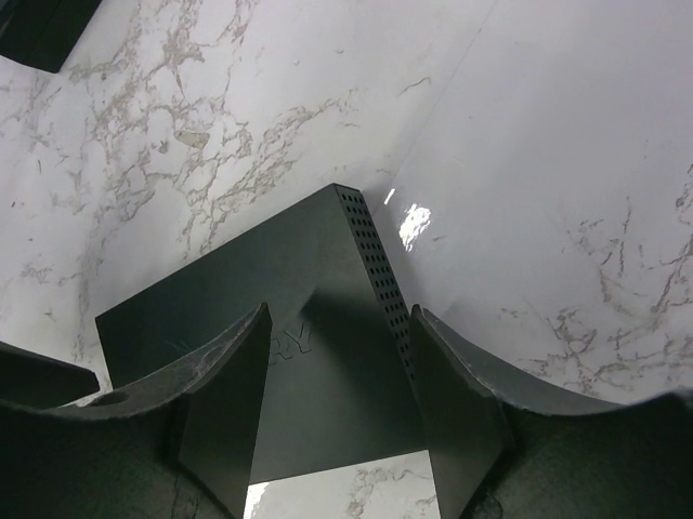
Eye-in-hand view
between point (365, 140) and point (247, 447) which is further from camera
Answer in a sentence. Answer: I think point (365, 140).
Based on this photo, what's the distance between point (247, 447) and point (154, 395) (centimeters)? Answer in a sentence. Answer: I get 4.8 centimeters.
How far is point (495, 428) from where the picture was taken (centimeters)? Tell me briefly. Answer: 6.8 centimeters or so.
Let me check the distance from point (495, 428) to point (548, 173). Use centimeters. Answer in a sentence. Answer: They're about 10.7 centimeters apart.
